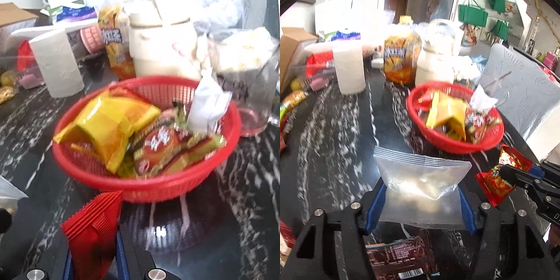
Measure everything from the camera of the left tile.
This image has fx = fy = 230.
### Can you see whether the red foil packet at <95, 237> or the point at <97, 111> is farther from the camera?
The point at <97, 111>

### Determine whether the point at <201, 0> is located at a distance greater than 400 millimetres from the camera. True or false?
True

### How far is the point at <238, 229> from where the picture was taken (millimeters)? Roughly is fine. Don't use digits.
One hundred sixty-seven millimetres

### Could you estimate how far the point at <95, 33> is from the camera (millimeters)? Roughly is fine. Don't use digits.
Five hundred eighty millimetres

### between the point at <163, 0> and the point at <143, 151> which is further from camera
The point at <163, 0>

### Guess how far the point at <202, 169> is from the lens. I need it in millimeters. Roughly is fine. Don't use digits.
One hundred forty-eight millimetres

